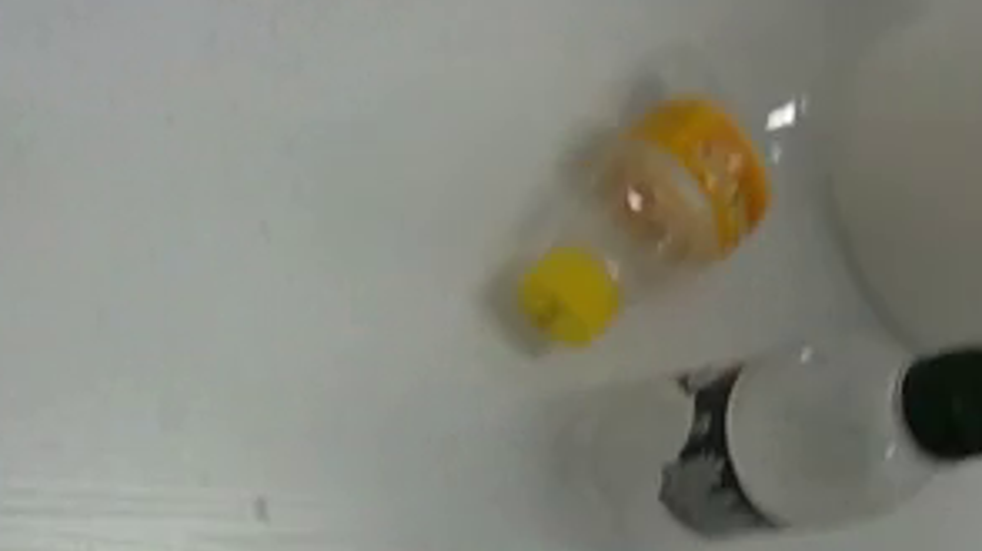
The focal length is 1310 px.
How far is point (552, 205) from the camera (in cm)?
46.8
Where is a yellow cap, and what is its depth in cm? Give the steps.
Pixel: (569, 292)
Opposite edges: (536, 261), (605, 329)
Span in the image = √((605 - 536)² + (329 - 261)²) = 97 px
Actual span ≈ 3.2 cm
Distance from the camera = focal length · actual span / span in the image = 1310 · 3.2 / 97 = 43.2 cm
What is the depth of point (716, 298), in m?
0.500
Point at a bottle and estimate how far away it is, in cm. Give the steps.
Pixel: (793, 435)
Opposite edges: (785, 351), (819, 525)
Span in the image = √((819 - 785)² + (525 - 351)²) = 177 px
Actual span ≈ 5.2 cm
Distance from the camera = focal length · actual span / span in the image = 1310 · 5.2 / 177 = 38.5 cm
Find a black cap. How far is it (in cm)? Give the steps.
Pixel: (963, 409)
Opposite edges: (948, 351), (974, 455)
Span in the image = √((974 - 948)² + (455 - 351)²) = 107 px
Actual span ≈ 2.8 cm
Distance from the camera = focal length · actual span / span in the image = 1310 · 2.8 / 107 = 34.3 cm
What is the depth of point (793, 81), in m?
0.537
